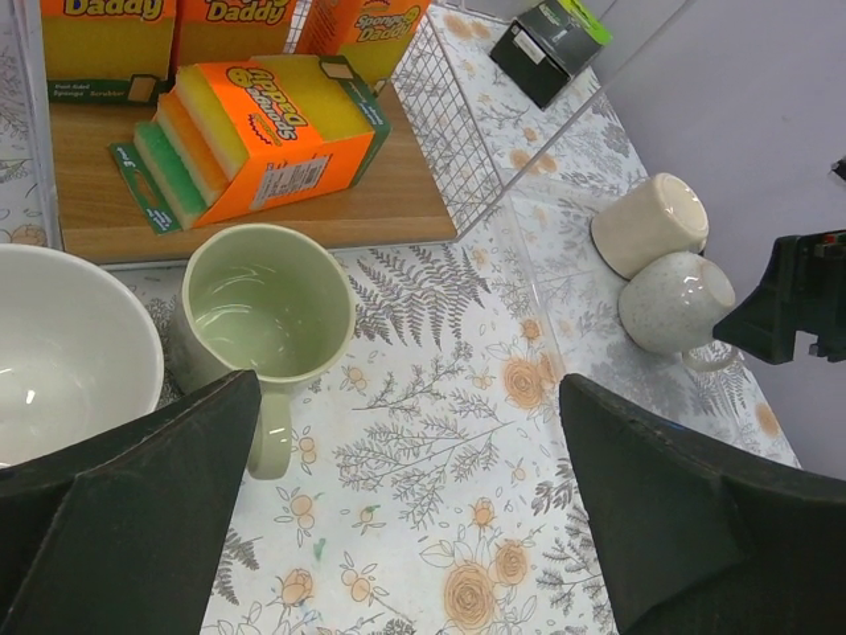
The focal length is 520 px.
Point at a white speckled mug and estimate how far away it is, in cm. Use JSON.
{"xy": [674, 303], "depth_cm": 47.8}
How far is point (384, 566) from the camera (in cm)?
31.8
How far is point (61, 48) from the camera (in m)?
0.292
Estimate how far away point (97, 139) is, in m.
0.325
